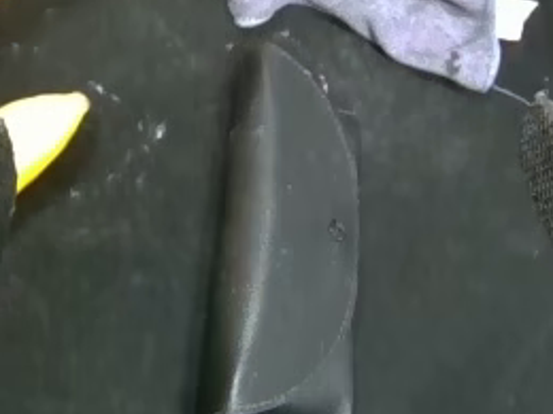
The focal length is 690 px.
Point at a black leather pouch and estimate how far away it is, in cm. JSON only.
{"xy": [275, 391], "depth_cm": 26.3}
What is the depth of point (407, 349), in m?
0.325
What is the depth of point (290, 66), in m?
0.331
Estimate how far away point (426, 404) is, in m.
0.316
